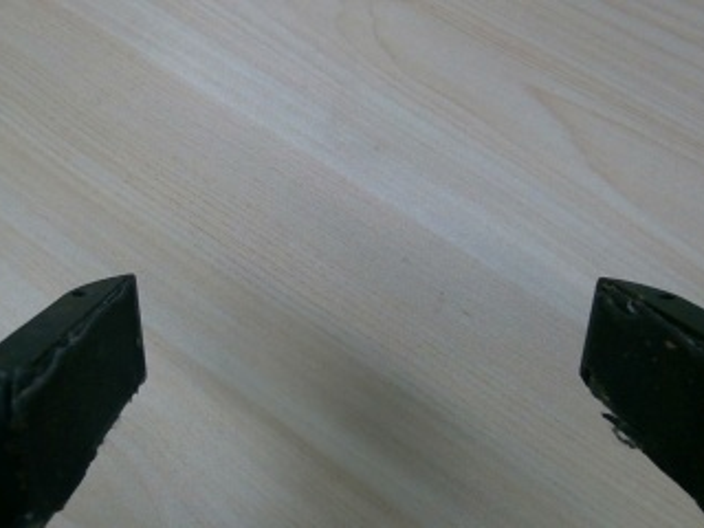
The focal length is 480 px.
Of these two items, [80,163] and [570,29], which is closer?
[80,163]

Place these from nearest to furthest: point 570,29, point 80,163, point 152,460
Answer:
point 152,460 < point 80,163 < point 570,29

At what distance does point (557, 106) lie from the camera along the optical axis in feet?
0.598

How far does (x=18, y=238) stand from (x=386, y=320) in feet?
0.431

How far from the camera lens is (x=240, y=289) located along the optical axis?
0.160m

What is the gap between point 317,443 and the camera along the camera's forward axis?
0.149 meters

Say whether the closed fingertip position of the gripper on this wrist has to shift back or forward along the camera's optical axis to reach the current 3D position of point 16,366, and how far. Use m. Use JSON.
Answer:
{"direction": "back", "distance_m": 0.055}

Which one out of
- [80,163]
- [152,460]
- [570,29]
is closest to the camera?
[152,460]

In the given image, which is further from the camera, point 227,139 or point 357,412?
point 227,139

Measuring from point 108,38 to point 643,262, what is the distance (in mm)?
214

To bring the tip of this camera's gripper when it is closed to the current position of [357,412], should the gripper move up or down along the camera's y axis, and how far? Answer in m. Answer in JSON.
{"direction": "down", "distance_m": 0.041}

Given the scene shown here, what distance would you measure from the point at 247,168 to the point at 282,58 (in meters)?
0.047

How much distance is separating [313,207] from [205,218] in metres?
0.038

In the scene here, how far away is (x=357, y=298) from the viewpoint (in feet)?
0.529

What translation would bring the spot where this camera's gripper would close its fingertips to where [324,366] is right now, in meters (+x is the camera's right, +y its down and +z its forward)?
(-0.010, 0.027, 0.042)

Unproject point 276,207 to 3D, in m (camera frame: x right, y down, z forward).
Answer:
(-0.027, -0.020, 0.167)

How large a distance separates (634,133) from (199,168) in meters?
0.159

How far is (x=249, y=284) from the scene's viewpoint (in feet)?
0.526

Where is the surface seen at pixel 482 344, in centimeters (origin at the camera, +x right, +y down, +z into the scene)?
(4.2, 2.6, 16.0)

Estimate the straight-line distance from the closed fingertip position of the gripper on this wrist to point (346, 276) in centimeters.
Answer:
5.0

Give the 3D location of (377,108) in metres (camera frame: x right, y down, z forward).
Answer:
(0.009, -0.058, 0.179)

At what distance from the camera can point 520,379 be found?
0.157 meters

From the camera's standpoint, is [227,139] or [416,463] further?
[227,139]

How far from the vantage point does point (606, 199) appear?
17.4cm

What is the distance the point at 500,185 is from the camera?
17.3 centimetres

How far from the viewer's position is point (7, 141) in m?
0.169

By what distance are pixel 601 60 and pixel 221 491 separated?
20.5 centimetres
